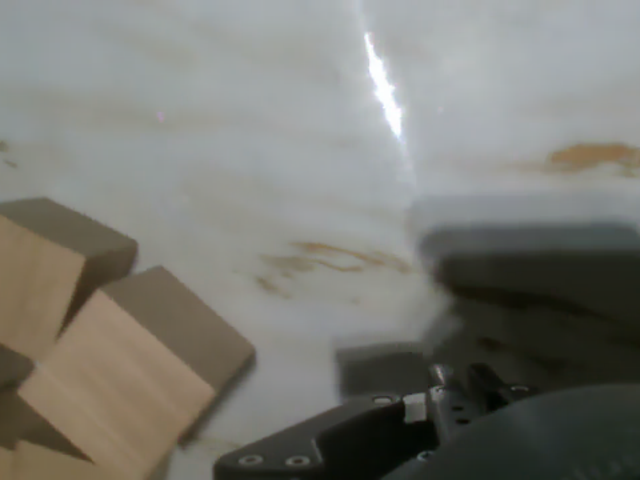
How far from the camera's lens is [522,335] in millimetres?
271

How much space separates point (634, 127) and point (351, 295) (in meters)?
0.145

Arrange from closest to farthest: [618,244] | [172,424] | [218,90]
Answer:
[172,424] < [618,244] < [218,90]

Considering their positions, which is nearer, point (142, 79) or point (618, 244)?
point (618, 244)

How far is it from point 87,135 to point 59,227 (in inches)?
1.99

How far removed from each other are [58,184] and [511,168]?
214mm

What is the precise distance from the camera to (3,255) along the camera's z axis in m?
0.255

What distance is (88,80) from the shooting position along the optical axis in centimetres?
29.1

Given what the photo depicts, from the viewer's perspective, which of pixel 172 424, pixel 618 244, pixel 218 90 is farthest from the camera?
pixel 218 90

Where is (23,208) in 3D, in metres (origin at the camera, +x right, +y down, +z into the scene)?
(-0.129, -0.014, 0.272)

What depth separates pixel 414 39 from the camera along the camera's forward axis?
26.5cm

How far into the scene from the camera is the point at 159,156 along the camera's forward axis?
0.290 metres

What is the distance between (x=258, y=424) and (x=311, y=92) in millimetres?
161

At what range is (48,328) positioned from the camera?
0.837 ft

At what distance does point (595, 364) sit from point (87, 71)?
27.1 cm

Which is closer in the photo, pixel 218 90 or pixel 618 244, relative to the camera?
pixel 618 244

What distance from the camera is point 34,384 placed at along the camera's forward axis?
9.76 inches

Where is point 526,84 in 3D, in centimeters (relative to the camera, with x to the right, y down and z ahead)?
(9.0, -6.8, 25.9)

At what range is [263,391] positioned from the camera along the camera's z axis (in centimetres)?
29.5

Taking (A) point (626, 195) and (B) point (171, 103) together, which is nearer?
(A) point (626, 195)

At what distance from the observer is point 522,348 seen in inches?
10.70

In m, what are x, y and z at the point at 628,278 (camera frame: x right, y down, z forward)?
(0.137, 0.017, 0.261)
